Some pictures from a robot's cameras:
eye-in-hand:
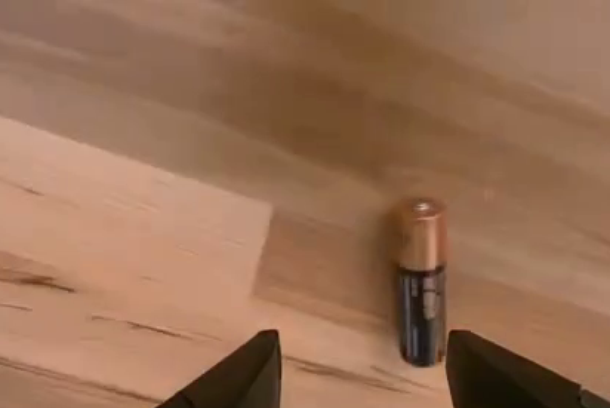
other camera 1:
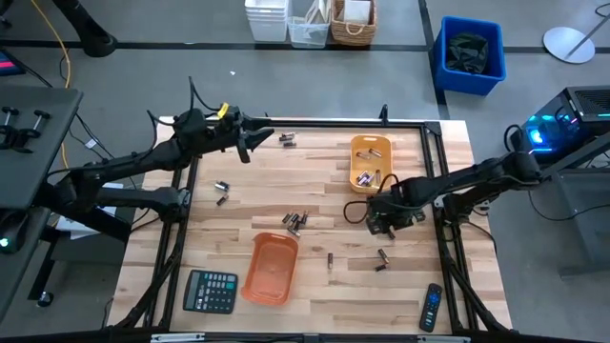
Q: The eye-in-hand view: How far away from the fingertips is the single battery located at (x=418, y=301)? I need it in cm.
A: 3.4 cm
